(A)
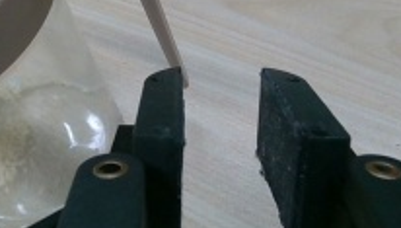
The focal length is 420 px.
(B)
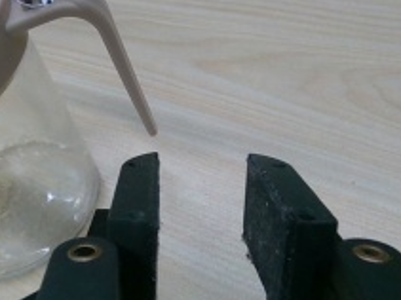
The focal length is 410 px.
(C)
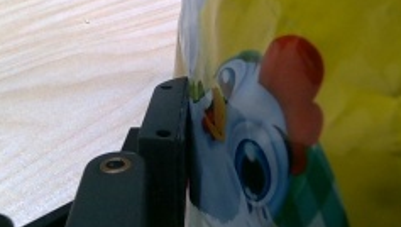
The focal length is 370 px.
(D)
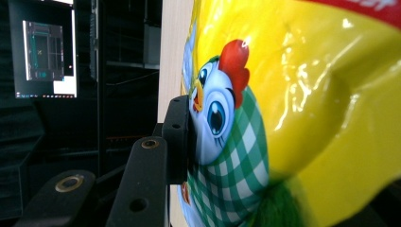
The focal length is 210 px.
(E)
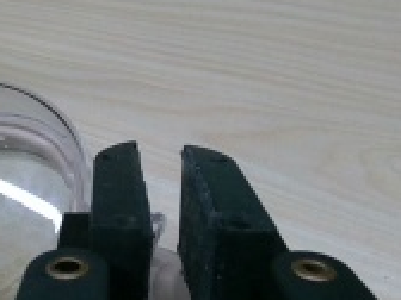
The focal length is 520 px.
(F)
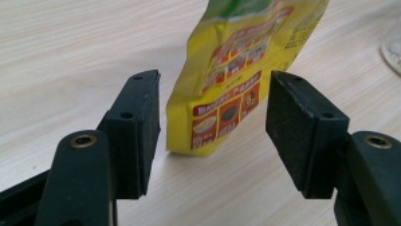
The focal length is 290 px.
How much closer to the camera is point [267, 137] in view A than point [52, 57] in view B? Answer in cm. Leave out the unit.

15.1

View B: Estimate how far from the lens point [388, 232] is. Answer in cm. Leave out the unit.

15.7

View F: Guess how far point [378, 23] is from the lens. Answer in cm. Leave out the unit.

30.9

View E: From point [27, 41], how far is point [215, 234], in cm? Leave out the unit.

29.0

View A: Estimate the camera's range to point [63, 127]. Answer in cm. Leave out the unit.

16.8

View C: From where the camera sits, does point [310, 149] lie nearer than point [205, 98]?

Yes

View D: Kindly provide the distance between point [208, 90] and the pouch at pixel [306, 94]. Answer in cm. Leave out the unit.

3.7

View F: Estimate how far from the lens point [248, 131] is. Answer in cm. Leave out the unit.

20.4

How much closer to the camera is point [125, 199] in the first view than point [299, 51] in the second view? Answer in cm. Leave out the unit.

15.8

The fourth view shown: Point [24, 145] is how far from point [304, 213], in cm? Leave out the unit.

230.1

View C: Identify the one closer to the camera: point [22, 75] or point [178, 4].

point [22, 75]

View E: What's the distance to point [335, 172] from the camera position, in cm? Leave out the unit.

25.7

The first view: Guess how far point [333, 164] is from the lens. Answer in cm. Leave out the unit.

7.8

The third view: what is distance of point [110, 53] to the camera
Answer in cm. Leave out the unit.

18.5

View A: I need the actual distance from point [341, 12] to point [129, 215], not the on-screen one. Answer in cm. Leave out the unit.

17.3

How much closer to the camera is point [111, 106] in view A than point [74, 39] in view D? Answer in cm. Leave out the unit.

131.2

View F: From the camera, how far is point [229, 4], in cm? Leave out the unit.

10.8

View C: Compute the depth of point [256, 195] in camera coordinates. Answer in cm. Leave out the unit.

6.6

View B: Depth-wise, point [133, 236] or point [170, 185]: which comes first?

point [133, 236]

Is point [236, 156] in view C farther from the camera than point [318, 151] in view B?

No

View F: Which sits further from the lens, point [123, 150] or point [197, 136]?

point [197, 136]

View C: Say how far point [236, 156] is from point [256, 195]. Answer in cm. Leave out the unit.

0.9

